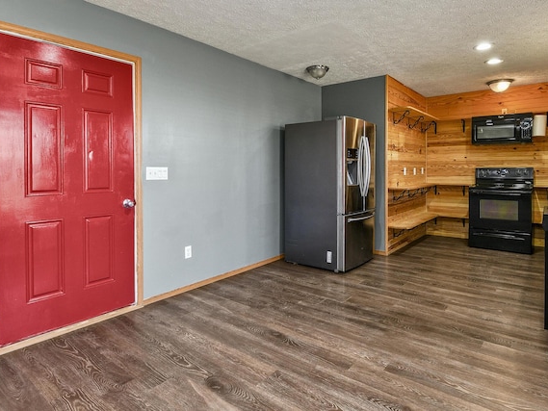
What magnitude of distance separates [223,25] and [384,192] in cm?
289

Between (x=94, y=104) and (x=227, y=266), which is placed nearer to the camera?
(x=94, y=104)

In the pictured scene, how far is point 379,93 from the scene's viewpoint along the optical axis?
15.4ft

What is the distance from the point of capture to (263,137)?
4.32m

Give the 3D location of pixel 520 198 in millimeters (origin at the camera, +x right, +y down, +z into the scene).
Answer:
(3395, -92, 4895)

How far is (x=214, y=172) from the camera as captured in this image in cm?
371

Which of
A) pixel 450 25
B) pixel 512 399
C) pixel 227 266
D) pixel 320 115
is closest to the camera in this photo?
pixel 512 399

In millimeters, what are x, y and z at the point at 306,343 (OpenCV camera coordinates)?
(222, 927, 2427)

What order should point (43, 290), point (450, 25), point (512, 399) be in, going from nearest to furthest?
point (512, 399) < point (43, 290) < point (450, 25)

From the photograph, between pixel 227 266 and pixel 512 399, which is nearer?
pixel 512 399

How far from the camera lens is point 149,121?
3.10 meters

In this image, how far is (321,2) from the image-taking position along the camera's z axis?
269 cm

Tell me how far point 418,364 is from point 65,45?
3.14 meters

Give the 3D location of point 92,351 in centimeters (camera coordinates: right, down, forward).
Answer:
(-116, 94, 234)

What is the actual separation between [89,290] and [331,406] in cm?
200

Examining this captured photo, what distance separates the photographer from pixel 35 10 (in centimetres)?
242

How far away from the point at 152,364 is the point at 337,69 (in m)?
3.74

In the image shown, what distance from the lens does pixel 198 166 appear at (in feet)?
11.6

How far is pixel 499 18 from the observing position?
115 inches

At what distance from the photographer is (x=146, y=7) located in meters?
2.76

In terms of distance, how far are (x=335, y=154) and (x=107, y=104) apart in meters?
2.28

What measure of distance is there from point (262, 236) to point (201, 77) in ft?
6.27

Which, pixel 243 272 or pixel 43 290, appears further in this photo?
pixel 243 272
